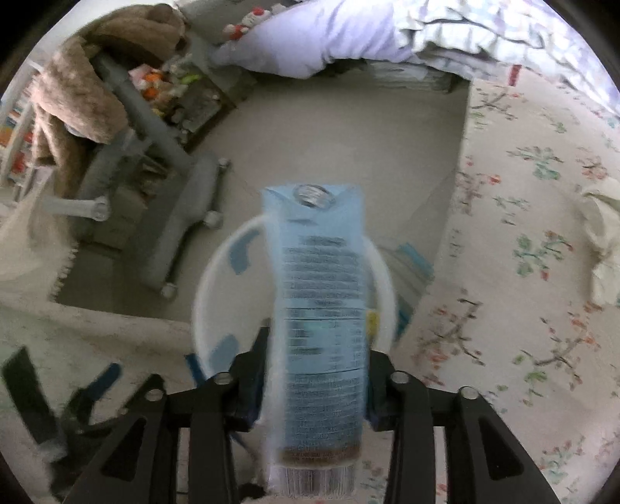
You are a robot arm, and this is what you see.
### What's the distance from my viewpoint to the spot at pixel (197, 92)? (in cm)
103.1 centimetres

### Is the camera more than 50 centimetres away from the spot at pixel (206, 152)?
yes

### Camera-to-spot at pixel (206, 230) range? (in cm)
79.0 centimetres

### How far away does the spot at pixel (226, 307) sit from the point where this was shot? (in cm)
24.3 centimetres

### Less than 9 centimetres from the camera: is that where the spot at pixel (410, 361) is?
no

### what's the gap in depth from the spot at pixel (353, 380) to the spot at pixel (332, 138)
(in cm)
58.4 centimetres

